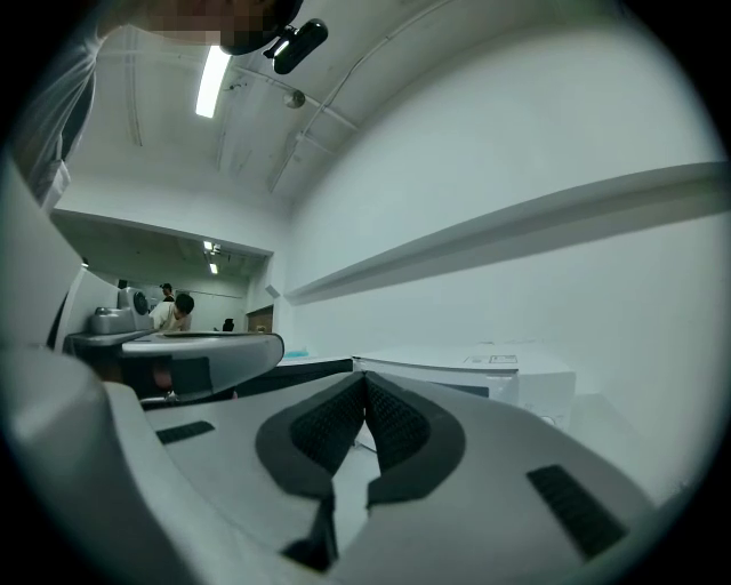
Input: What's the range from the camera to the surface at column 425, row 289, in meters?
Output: Its depth is about 0.836 meters.
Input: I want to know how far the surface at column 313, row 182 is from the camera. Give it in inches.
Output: Roughly 74.5 inches from the viewpoint.
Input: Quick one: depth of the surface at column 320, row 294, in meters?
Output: Close to 1.628 meters.
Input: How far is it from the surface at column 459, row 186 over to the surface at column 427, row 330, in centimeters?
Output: Approximately 66.2 centimeters.
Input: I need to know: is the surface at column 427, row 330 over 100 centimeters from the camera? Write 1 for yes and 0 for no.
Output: 0
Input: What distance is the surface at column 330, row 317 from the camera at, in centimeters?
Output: I'd say 145.4 centimeters.
